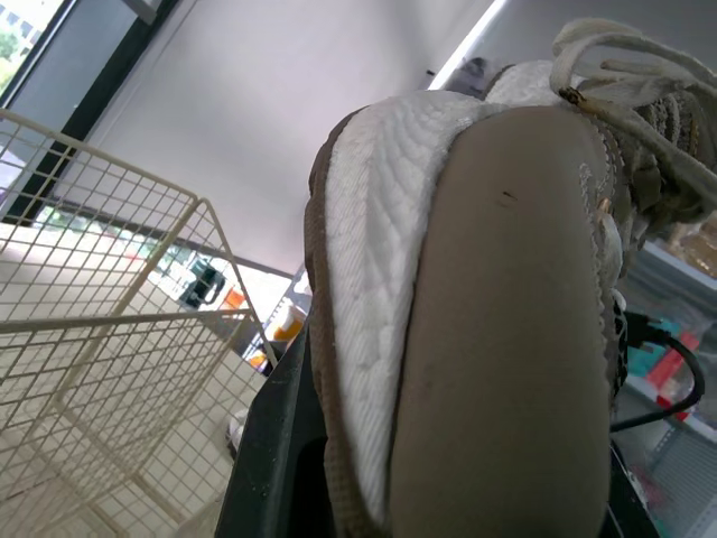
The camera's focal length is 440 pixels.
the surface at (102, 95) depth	37 in
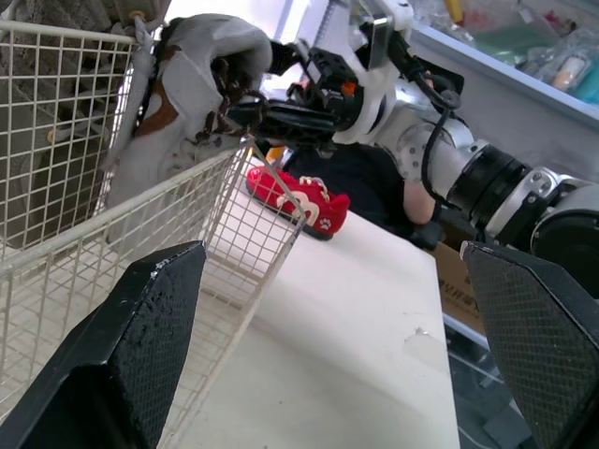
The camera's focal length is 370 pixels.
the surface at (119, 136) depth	8 in
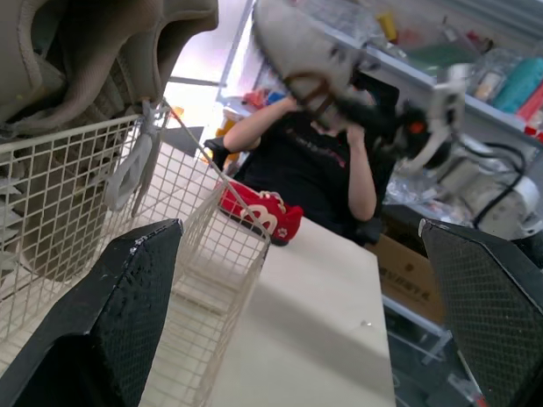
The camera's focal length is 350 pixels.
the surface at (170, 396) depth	11 in
